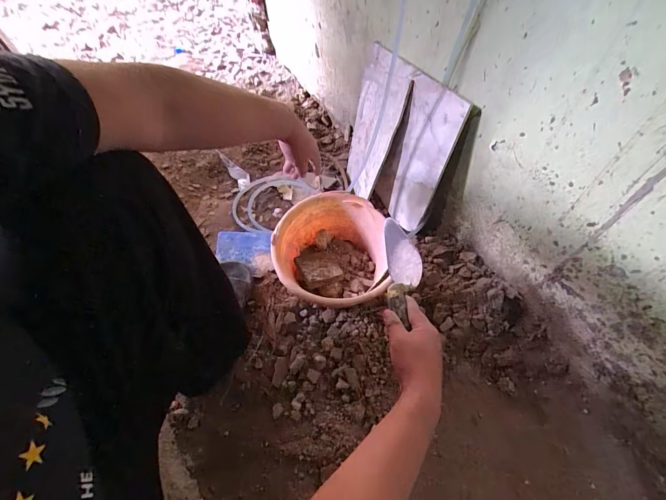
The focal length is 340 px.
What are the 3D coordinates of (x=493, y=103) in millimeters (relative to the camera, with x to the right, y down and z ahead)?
(274, -249, 576)

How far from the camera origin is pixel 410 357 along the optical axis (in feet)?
1.411

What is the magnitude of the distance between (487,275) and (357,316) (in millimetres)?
317

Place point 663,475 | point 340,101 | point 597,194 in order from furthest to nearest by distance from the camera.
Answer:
point 340,101 > point 663,475 > point 597,194

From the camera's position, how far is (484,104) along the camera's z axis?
1.935 ft

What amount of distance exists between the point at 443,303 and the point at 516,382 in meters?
0.213

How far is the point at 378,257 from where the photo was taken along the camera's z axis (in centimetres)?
80.6

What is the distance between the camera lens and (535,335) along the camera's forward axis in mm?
729

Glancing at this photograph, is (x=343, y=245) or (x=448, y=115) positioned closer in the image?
(x=448, y=115)

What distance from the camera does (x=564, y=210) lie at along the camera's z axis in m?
0.553

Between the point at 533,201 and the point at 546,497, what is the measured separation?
532mm

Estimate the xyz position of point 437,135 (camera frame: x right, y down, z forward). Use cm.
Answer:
(21.3, -23.3, 68.5)

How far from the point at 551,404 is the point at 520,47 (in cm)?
67.1

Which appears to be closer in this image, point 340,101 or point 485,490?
point 485,490

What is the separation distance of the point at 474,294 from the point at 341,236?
327 mm

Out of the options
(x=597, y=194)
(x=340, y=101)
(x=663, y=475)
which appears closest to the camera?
(x=597, y=194)

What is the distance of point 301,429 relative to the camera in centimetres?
68.4

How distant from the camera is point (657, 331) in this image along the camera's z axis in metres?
0.509

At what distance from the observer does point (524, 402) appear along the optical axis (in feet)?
2.263

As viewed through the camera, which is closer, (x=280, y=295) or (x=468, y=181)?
(x=468, y=181)

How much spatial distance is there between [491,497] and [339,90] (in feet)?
3.537

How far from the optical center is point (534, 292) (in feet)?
2.326

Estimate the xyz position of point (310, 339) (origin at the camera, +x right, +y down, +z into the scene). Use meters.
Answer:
(-0.050, 0.200, 0.752)
